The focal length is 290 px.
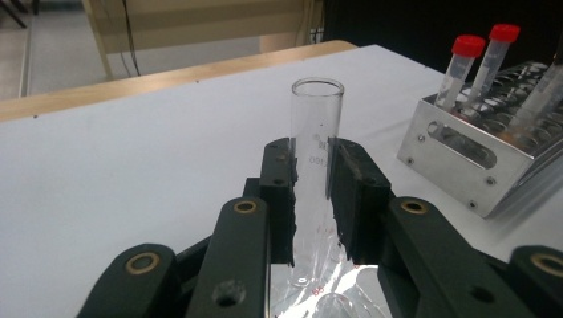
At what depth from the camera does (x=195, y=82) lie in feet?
1.414

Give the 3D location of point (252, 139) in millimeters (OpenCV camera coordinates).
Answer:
(-33, -22, 331)

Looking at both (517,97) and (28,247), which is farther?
(517,97)

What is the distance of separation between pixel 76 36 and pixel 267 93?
2926 mm

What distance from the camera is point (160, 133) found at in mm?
330

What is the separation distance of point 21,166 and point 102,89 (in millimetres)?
196

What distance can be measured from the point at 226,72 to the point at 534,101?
42.4 cm

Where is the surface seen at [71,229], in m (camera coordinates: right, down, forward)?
(-0.165, 0.056, 0.225)

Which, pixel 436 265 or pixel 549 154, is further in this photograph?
pixel 549 154

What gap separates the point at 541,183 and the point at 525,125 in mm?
98

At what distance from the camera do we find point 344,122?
37.3 cm

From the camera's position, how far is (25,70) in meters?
1.951

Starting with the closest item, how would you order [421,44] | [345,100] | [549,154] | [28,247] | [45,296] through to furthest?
[45,296], [28,247], [549,154], [345,100], [421,44]

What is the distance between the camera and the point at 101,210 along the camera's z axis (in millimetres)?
242

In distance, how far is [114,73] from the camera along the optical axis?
4.731 feet

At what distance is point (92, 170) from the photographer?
0.277m

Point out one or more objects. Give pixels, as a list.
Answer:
- open clear glass tube (315, 149)

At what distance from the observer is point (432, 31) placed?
3.491ft
